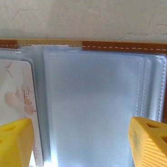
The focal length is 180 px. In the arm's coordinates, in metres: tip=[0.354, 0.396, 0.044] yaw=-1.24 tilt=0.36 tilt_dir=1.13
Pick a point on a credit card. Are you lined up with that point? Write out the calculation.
Credit card: pixel (3, 86)
Where the gripper would land: (87, 112)
Gap right in the picture ~ -0.059 m
Gap up in the picture ~ 0.013 m
Picture right, in the arm's axes = (cos(yaw), sin(yaw)) = (cos(-1.24), sin(-1.24)) = (0.325, -0.946)
Picture up, in the arm's axes = (-sin(yaw), cos(yaw)) = (0.946, 0.325)
Move = gap right * picture right + gap up * picture up = -0.059 * (0.325, -0.946) + 0.013 * (0.946, 0.325) = (-0.007, 0.060) m
Target = tip + move = (0.354, 0.396) + (-0.007, 0.060) = (0.347, 0.456) m
Length of the move = sqrt((-0.007)**2 + 0.060**2) = 0.060 m
Lined up (within 0.02 m)? 0.060 >= 0.02, so no
